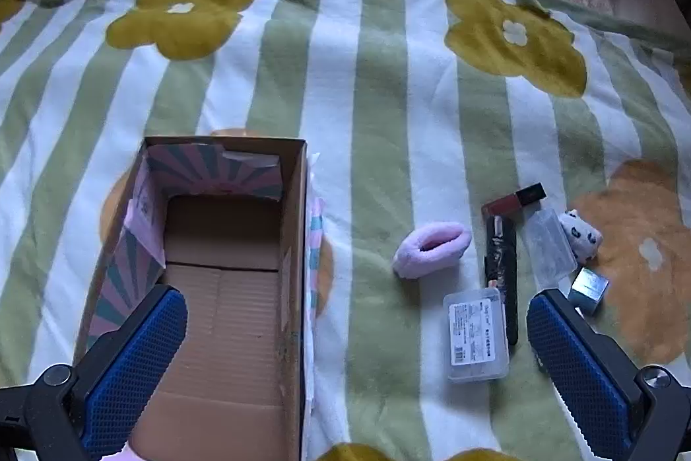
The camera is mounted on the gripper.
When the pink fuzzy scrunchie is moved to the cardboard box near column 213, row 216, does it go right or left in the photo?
left
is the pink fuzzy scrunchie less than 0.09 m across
yep
